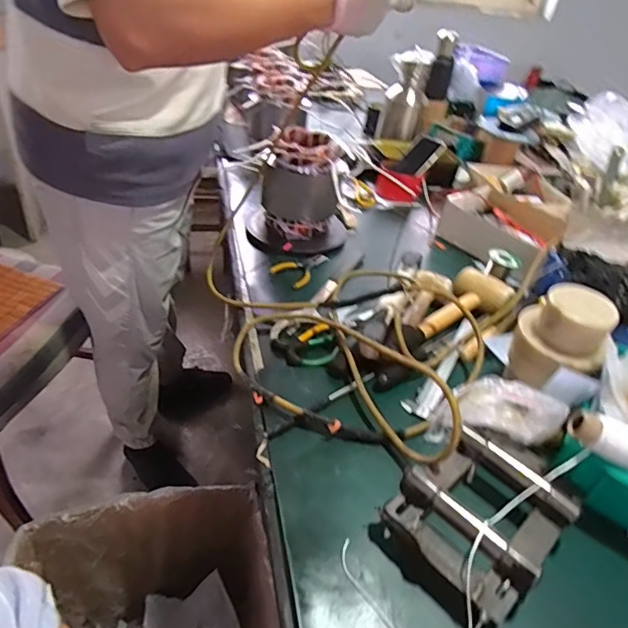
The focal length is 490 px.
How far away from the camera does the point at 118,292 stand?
0.909 meters

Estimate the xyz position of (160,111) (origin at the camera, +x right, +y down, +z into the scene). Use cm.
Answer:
(-23.7, -31.0, 76.7)

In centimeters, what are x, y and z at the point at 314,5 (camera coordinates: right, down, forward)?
(-0.1, -37.1, 61.3)

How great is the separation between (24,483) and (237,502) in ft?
2.545

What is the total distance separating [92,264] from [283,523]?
61.4cm

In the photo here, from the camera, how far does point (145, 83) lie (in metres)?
0.722

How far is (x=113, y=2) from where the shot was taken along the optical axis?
0.510m

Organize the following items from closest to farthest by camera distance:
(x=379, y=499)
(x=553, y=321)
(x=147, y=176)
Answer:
(x=379, y=499) → (x=553, y=321) → (x=147, y=176)

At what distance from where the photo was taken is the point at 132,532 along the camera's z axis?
32.22 inches

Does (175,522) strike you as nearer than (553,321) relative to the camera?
No

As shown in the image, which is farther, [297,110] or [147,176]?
[297,110]

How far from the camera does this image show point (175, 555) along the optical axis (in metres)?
0.890

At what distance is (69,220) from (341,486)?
2.138ft

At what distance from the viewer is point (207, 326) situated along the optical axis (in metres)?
1.804

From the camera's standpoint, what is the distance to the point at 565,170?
1.360 meters

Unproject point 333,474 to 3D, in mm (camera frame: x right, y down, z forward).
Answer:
(21, 178, 534)

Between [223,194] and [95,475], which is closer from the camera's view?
[223,194]

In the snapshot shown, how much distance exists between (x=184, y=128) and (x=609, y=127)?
141.3cm

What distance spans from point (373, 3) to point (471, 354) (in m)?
0.488

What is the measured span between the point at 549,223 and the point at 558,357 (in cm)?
60.6

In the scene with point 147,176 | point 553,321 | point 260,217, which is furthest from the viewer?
point 260,217

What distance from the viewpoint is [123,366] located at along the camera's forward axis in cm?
103.6

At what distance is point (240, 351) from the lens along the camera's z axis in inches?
26.90
